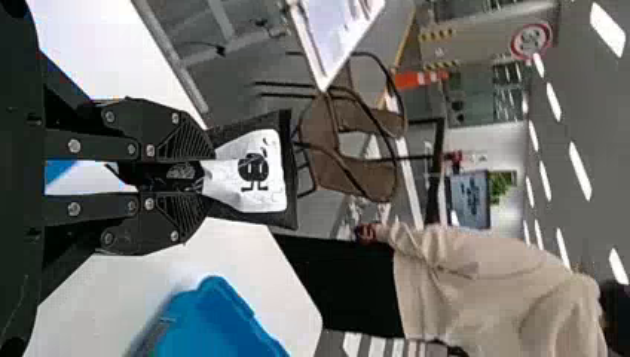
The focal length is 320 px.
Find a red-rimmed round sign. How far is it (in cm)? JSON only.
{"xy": [531, 42], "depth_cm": 396.9}
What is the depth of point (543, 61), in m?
7.523
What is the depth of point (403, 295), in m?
1.109
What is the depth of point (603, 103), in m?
4.382
